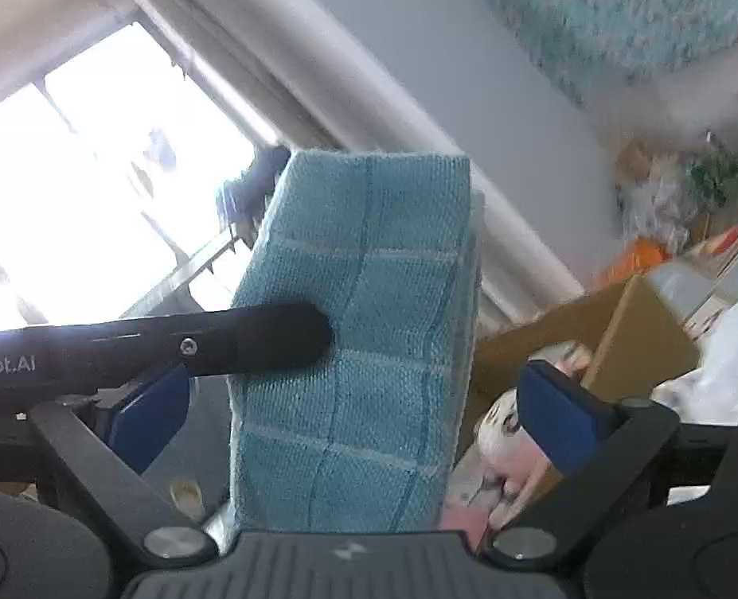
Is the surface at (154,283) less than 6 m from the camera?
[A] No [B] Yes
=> [B] Yes
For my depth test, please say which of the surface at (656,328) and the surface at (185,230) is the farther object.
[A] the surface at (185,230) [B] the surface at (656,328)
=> [A] the surface at (185,230)
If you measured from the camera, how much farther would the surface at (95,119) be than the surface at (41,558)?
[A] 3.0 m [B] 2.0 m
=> [A] 3.0 m
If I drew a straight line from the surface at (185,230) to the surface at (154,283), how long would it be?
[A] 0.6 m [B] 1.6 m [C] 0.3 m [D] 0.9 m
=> [C] 0.3 m
